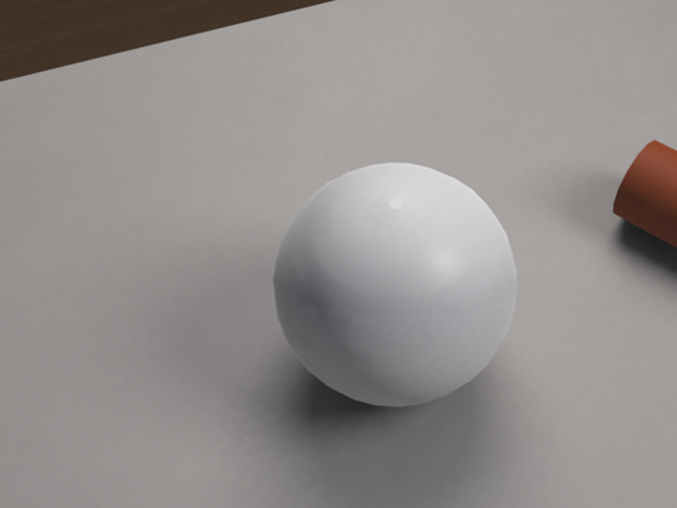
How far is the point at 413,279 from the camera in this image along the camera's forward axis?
0.904 feet

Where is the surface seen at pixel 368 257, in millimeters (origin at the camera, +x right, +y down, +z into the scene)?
(7, 1, 277)

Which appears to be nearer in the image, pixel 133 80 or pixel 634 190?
pixel 634 190

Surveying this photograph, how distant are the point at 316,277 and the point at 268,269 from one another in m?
0.07

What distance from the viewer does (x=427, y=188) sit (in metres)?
0.29

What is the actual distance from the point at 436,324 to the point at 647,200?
3.70 inches

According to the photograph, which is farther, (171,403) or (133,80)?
(133,80)

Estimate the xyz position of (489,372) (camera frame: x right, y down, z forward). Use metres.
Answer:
(0.041, 0.032, 0.326)

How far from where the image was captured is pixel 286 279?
29.2cm

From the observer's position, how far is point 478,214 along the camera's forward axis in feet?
0.95

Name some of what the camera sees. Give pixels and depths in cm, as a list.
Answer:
- ball (395,284): 27.6 cm

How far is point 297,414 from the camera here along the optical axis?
319 mm

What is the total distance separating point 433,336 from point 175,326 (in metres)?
0.09

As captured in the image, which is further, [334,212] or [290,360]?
[290,360]

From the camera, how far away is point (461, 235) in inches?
11.10

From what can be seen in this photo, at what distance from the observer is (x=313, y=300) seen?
0.929ft

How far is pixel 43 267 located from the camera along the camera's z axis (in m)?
0.35

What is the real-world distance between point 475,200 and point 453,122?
9.7cm
